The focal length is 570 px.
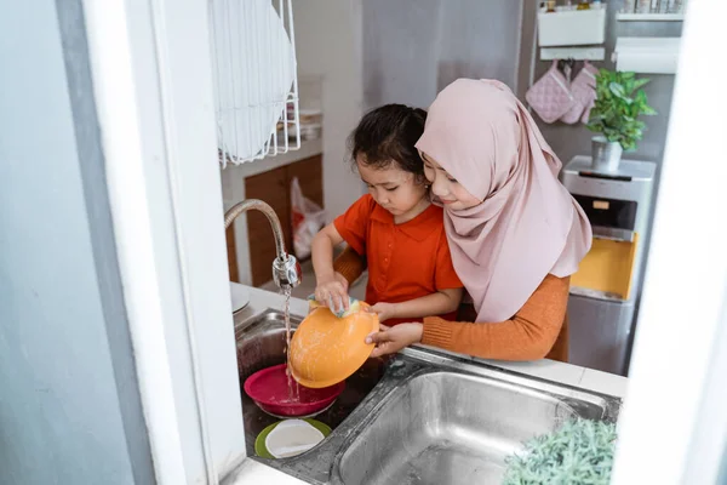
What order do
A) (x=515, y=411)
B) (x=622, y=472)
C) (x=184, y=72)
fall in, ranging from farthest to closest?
(x=515, y=411)
(x=184, y=72)
(x=622, y=472)

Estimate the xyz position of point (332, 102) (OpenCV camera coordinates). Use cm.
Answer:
(-16, -72, 293)

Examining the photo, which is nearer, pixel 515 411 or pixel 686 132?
pixel 686 132

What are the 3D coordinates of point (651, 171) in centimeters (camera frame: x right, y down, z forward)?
(114, -28, 226)

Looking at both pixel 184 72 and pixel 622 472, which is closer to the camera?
pixel 622 472

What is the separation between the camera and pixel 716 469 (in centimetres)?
47

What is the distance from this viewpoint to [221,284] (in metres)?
0.68

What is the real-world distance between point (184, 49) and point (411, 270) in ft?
2.83

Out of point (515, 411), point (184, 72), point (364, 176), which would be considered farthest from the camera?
point (364, 176)

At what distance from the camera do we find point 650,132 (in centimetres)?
246

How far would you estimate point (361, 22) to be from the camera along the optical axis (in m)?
2.68

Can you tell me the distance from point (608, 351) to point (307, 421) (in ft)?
5.41

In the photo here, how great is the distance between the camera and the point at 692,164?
14.8 inches

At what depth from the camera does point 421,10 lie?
2693 mm

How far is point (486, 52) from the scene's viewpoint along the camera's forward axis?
8.77ft

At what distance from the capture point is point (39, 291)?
26.3 inches

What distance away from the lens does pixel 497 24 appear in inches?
103

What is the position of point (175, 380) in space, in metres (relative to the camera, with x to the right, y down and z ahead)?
(-0.21, 0.16, 0.65)

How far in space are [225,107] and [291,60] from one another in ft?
0.57

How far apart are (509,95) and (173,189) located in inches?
30.6

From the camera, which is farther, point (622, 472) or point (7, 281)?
point (7, 281)

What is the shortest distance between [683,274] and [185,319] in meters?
0.49

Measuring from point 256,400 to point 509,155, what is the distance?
69 centimetres
